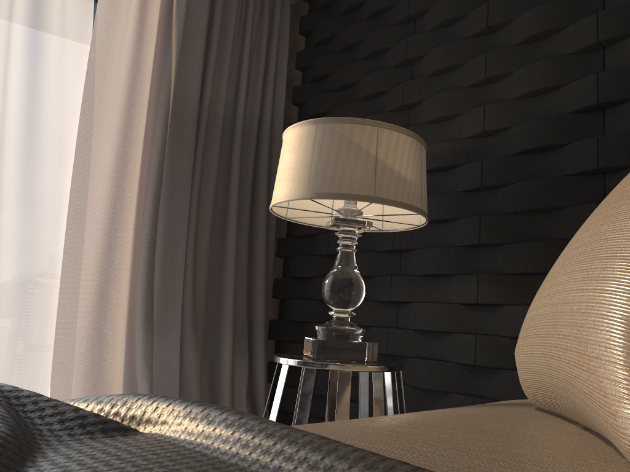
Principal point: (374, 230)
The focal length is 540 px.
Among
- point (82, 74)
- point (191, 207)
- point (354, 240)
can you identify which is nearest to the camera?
point (354, 240)

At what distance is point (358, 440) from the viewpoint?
0.44 m

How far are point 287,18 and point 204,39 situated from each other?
0.65 m

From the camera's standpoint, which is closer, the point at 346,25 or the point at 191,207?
the point at 191,207

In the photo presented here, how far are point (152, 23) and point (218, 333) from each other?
1.36 meters

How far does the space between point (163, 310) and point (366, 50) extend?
1422 mm

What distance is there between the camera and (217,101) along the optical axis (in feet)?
8.43

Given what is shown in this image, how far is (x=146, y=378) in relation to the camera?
2041mm

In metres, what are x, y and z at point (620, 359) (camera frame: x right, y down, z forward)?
(0.15, 0.08, 0.33)

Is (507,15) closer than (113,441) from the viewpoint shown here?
No

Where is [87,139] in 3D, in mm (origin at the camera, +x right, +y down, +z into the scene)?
(-1103, -349, 2077)

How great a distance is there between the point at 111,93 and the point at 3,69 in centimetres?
37

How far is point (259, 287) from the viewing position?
2.57 m

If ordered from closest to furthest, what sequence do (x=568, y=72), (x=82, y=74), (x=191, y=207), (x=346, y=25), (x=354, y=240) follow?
1. (x=354, y=240)
2. (x=568, y=72)
3. (x=82, y=74)
4. (x=191, y=207)
5. (x=346, y=25)

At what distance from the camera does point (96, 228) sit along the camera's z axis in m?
2.09

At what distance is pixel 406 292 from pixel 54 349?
1.29 m

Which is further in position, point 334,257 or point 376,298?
point 334,257

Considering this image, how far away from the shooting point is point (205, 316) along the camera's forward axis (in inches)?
96.8

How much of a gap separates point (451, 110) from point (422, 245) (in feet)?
1.69

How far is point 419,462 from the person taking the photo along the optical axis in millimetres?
371

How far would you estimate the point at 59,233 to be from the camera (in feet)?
6.59

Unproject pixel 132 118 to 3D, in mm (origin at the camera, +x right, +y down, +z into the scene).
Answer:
(-981, -454, 2195)

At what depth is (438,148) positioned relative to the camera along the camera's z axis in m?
2.02
